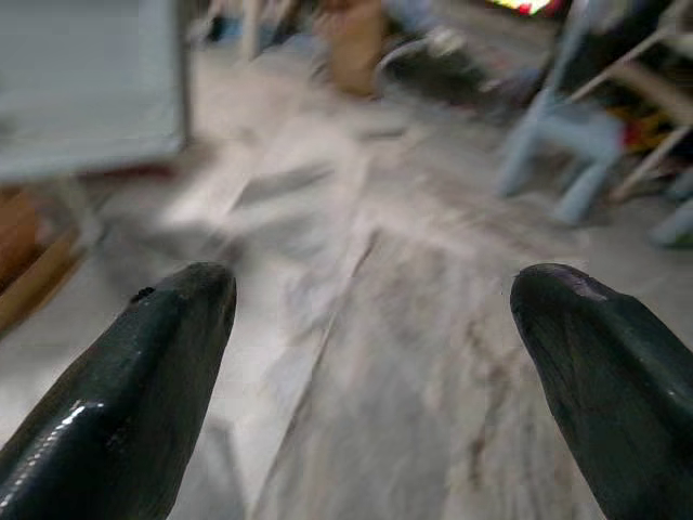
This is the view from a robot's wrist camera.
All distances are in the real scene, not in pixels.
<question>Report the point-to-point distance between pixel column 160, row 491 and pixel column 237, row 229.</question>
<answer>42.8 inches</answer>
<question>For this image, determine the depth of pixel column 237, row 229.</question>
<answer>44.2 inches</answer>
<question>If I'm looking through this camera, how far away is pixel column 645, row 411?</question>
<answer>2.4 inches</answer>
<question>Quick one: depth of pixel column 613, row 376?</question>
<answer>2.6 inches</answer>
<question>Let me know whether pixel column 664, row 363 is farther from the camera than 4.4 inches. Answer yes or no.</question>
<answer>No</answer>
